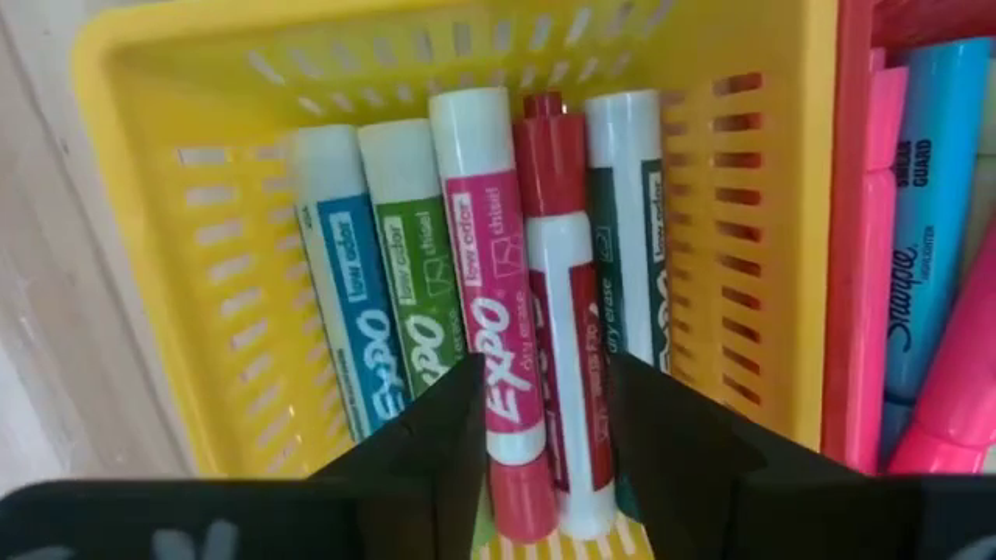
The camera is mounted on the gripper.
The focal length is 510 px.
What's the planar correction from the current tool axis to the pink marker at column 469, row 114? Roughly is fine. Don't use digits.
left by two centimetres and up by five centimetres
Quick sanity check: is the yellow basket at column 209, row 75 closer than 5 centimetres to the end effector tips?
no
Give the depth of the pink marker at column 469, row 114 relative to the camera. Roughly is fine. Don't use digits.
eleven centimetres
